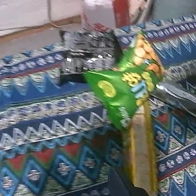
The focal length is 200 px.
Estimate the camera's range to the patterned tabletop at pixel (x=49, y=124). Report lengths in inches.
9.8 inches.
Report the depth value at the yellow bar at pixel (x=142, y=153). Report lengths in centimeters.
22.1 centimeters.
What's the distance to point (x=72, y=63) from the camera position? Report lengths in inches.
10.7 inches.
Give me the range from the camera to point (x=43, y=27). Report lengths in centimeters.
86.5 centimeters.
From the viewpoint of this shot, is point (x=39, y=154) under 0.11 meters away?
No.
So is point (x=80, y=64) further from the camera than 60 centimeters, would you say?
No.
